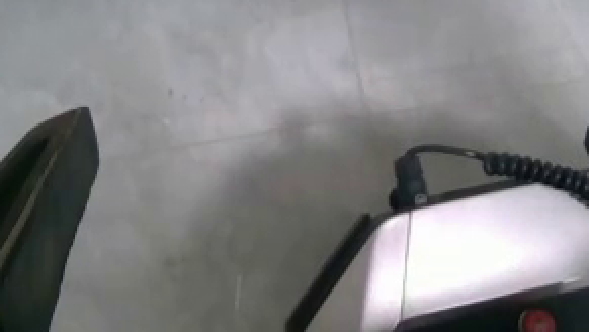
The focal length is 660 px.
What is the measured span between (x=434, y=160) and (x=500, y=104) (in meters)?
0.119

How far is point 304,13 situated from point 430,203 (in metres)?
0.367

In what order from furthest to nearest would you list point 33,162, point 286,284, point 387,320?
point 286,284 > point 387,320 > point 33,162

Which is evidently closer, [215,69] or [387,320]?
[387,320]

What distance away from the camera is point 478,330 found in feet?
1.826

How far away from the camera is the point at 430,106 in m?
0.834

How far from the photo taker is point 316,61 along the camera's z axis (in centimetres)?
82.9

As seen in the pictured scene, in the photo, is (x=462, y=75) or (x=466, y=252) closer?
(x=466, y=252)

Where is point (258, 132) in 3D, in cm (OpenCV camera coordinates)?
(-4.5, -4.1, 81.1)

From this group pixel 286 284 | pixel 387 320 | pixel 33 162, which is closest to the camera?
pixel 33 162

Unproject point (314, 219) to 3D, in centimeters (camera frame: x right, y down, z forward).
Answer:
(2.5, 6.5, 80.4)

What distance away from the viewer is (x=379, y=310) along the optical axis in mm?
550

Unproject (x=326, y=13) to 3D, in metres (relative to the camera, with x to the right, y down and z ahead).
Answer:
(0.041, -0.195, 0.837)

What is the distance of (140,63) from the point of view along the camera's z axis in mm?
807

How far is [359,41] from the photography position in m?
0.837

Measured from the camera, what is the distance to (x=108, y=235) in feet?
2.563

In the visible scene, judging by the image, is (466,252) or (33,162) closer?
(33,162)

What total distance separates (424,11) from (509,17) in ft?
0.374

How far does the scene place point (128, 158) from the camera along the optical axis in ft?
2.604

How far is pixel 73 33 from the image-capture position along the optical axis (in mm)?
802

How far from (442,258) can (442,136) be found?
30.3 centimetres

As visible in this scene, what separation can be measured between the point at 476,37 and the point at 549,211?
0.353m
